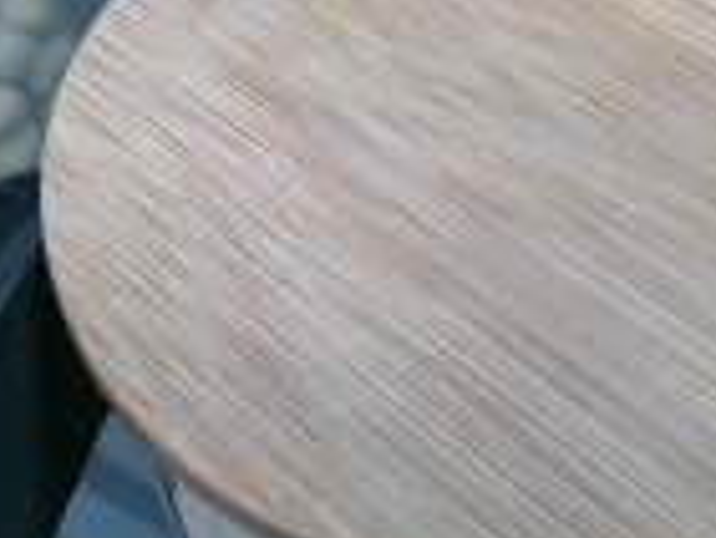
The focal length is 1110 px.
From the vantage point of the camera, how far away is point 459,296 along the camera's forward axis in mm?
71

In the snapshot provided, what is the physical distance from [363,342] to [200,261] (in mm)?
12

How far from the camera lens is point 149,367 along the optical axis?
7.0 centimetres

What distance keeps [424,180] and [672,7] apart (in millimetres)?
25

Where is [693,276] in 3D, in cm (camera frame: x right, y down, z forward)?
(2.2, 0.0, 7.2)

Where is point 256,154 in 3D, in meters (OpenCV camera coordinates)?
(-0.007, -0.008, 0.077)

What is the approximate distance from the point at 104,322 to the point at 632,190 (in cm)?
3.6

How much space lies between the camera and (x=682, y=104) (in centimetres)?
7.8

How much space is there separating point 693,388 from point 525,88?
25 mm

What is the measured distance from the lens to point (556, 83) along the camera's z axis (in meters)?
0.08

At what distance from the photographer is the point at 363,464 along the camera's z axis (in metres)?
0.07

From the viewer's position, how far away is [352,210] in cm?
7.5

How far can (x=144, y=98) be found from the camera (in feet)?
0.26

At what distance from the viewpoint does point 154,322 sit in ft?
0.23

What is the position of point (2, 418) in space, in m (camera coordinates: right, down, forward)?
(-0.024, 0.010, 0.076)

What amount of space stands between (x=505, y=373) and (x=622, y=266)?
0.44 inches

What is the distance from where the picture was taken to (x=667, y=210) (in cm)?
7.4
